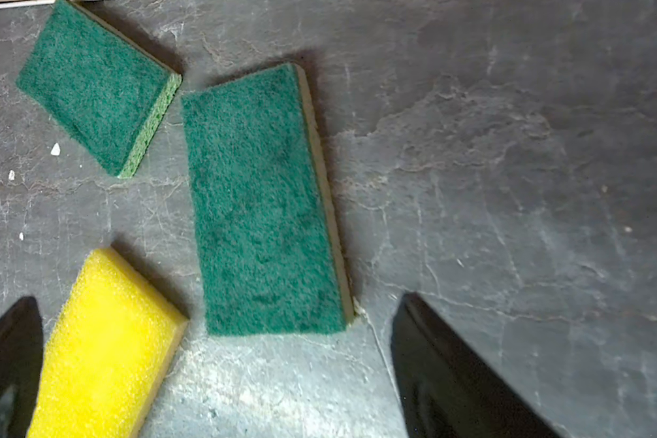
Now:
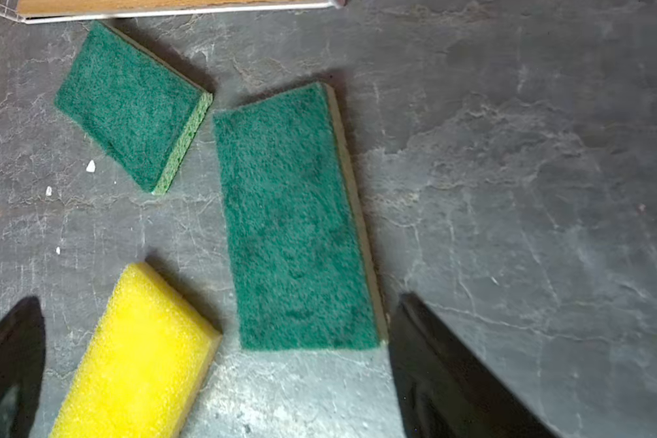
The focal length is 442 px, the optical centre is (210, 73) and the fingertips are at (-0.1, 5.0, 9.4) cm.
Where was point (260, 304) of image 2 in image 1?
[226, 289]
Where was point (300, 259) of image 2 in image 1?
[267, 243]
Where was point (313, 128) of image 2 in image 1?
[283, 110]
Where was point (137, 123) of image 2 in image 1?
[103, 104]
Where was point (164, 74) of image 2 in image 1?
[131, 53]
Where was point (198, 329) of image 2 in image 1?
[164, 315]
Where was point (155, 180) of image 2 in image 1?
[121, 164]
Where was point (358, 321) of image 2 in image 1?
[324, 305]
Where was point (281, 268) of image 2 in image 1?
[249, 252]
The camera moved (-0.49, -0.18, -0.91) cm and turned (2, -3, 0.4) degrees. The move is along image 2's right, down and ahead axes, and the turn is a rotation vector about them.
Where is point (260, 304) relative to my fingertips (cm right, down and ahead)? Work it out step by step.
Match in image 1: (226, 289)
Lens distortion: small
Corrected for the turn = (226, 289) rotated by (-2, 3, -0.4) degrees = (251, 309)
Disparity in x = 251 - 260 = -9 px, too small to triangulate
Depth by eye ≈ 22.4 cm
Right of the camera ≈ 2.5 cm
Down from the camera ≈ 11.0 cm
From the fingertips = (right, down, depth) - fingertips = (2.5, 11.0, 22.4) - (-0.1, 5.0, 9.4) = (2.6, 6.0, 13.0) cm
Is that point where the fingertips would close? no
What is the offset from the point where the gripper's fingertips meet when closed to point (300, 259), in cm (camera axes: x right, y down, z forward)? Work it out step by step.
Match in image 1: (267, 243)
Lens distortion: small
Corrected for the turn = (267, 243) rotated by (-2, 3, -0.4) degrees = (293, 262)
Disparity in x = 293 - 300 = -7 px, too small to triangulate
Depth by eye ≈ 21.8 cm
Right of the camera ≈ 4.4 cm
Down from the camera ≈ 8.6 cm
From the fingertips = (right, down, depth) - fingertips = (4.4, 8.6, 21.8) - (-0.1, 5.0, 9.4) = (4.5, 3.6, 12.4) cm
Is that point where the fingertips would close? no
